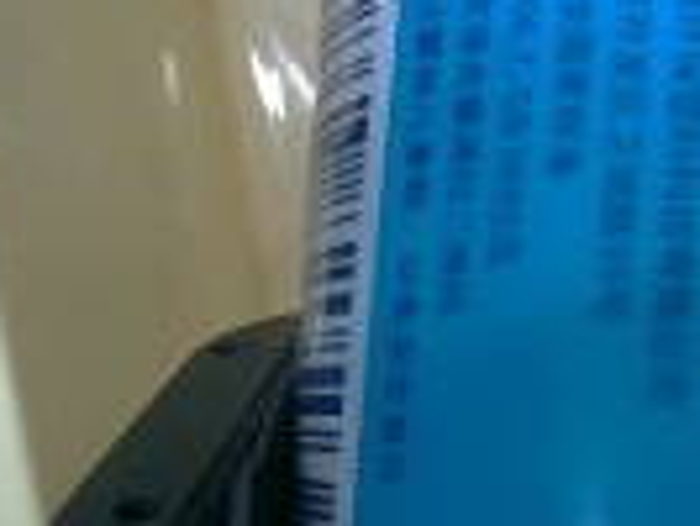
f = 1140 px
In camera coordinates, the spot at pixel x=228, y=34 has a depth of 28 cm.
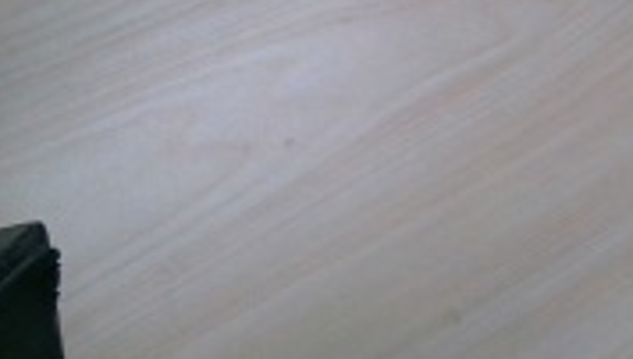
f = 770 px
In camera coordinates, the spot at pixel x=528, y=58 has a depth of 30 cm.
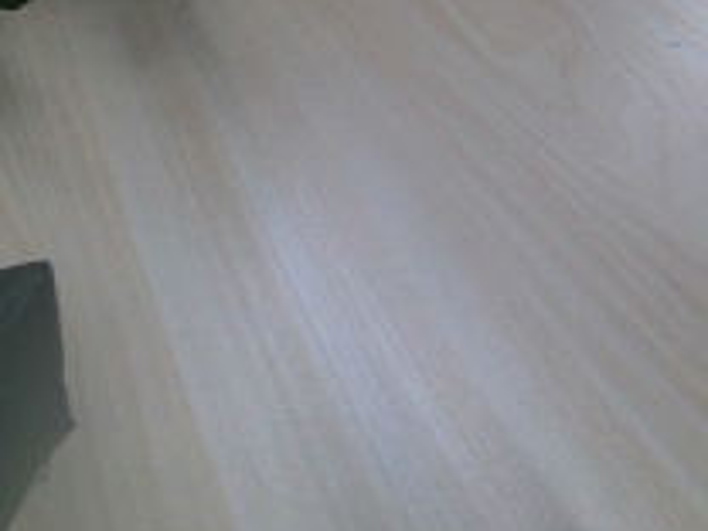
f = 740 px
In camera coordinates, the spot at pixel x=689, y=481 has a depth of 14 cm.
